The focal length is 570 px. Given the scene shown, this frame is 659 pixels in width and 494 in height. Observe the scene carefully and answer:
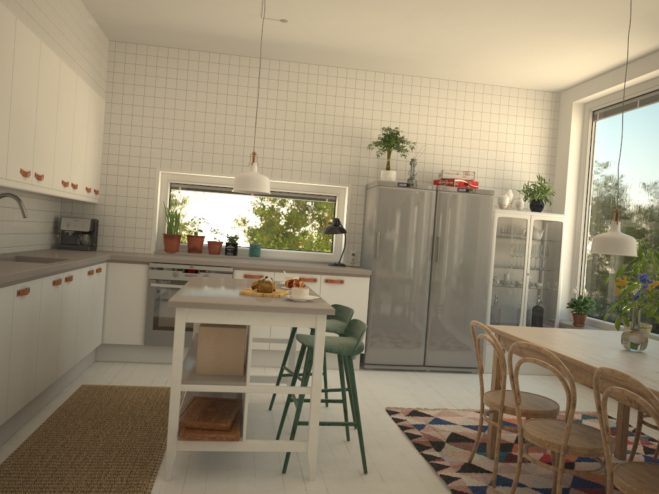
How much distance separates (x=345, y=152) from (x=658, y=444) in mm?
3607

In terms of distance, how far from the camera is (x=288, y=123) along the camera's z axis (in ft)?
18.4

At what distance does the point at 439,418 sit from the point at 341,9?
303 centimetres

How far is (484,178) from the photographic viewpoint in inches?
234

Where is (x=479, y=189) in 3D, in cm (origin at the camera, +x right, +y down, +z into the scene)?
(142, -50, 540)

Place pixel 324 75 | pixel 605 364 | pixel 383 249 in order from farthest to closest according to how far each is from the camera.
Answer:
pixel 324 75 → pixel 383 249 → pixel 605 364

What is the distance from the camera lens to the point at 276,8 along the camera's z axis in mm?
4286

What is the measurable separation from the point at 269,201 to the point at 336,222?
77 cm

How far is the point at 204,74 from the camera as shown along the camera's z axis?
547cm

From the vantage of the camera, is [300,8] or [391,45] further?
[391,45]

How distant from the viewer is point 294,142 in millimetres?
5622

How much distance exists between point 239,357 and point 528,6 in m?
3.07

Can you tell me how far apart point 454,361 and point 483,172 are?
6.49 ft

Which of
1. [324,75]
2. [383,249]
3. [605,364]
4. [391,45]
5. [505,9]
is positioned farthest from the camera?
[324,75]

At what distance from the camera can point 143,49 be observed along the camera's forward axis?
539 cm

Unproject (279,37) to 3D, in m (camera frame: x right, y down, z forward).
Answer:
(-0.43, -1.77, 4.93)

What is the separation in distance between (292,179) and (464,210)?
66.5 inches

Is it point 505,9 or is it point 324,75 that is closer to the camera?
point 505,9

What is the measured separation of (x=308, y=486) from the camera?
2764 millimetres

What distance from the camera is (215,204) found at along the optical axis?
5.70m

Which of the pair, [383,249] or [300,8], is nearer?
[300,8]

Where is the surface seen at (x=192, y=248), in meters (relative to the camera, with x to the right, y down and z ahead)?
(-1.32, 0.06, 5.49)

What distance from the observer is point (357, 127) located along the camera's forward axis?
5717 mm
